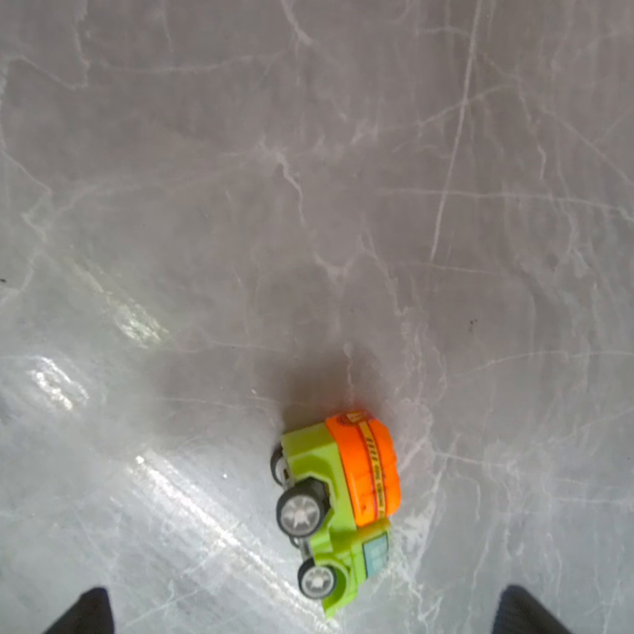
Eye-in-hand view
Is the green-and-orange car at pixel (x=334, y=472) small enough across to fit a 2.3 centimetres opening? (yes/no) No.
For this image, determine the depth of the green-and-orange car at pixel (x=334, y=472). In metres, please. Approximately 0.126 metres.
